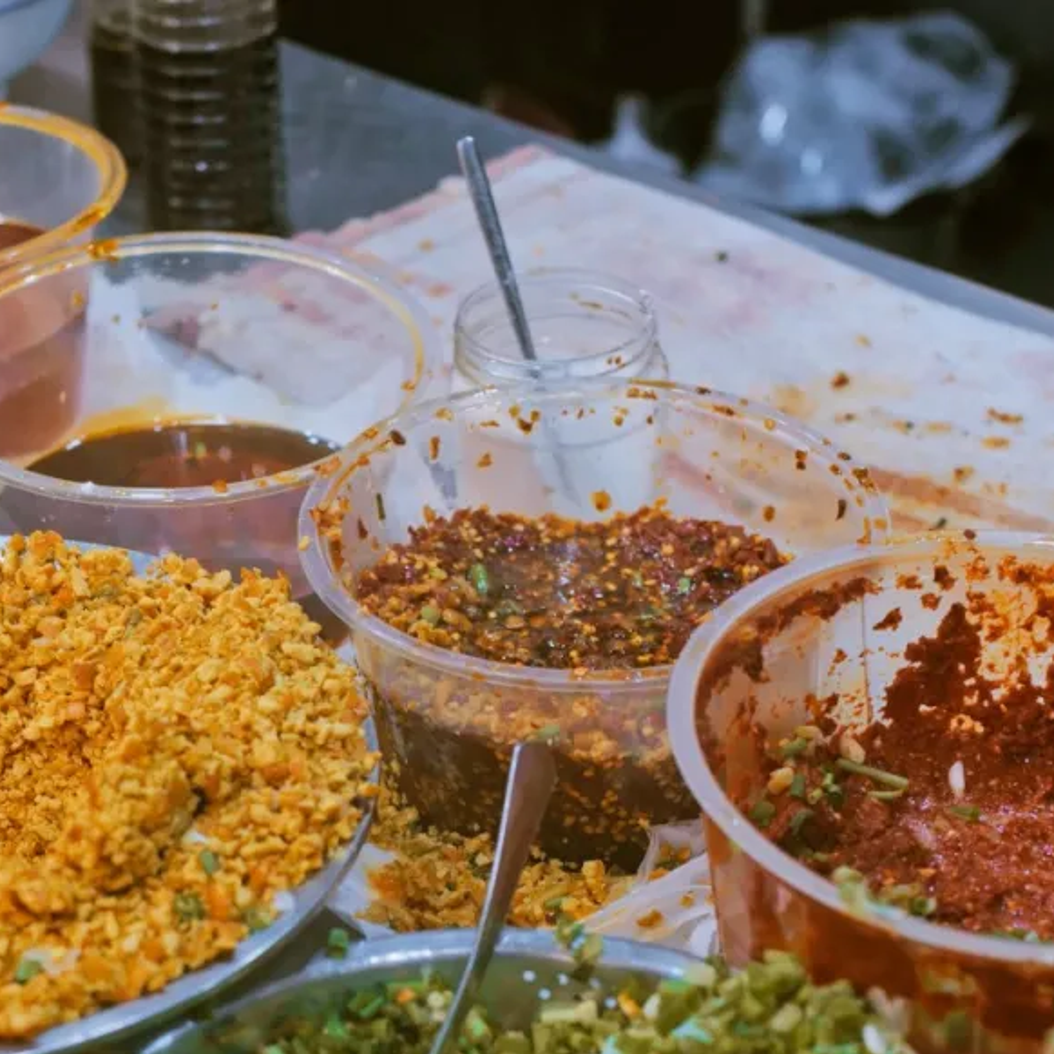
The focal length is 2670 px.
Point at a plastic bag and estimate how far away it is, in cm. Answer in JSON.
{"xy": [859, 116], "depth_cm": 138.9}
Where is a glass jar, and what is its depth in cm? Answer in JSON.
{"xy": [558, 334], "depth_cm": 85.6}
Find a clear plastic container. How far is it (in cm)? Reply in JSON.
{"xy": [1031, 1004], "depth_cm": 58.3}
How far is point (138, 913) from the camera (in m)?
0.61
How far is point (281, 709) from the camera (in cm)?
65.3
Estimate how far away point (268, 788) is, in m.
0.64
